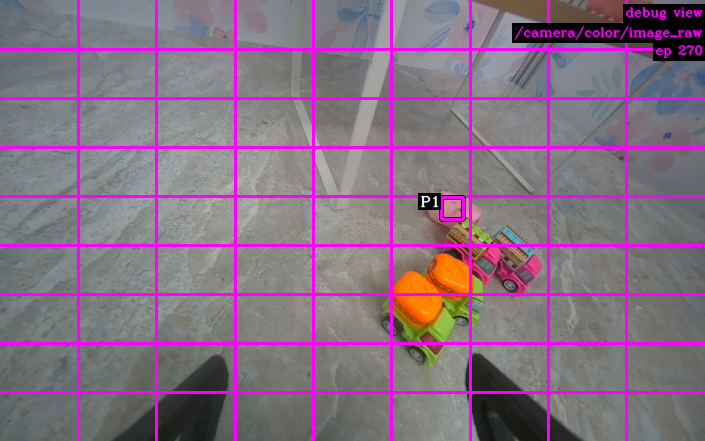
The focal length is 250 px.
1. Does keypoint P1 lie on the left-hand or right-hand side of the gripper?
Right
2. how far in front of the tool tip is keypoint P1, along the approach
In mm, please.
154 millimetres
